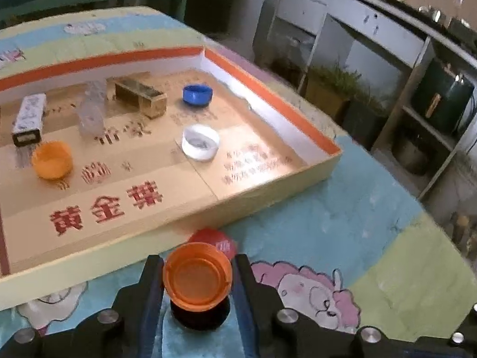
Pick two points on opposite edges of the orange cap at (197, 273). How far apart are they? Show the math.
Real span ≈ 3.1 cm
Edge pixels: (197, 242), (197, 312)
Span in pixels = 312 - 242 = 70 px
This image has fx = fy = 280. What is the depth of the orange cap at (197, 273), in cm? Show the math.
Depth = focal length · real span / span in pixels = 280 · 3.1 / 70 = 12.4 cm
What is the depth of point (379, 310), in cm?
15.1
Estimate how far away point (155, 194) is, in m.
0.19
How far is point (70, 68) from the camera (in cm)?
25.8
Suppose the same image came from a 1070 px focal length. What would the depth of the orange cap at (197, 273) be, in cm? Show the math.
Depth = focal length · real span / span in pixels = 1070 · 3.1 / 70 = 47.4 cm
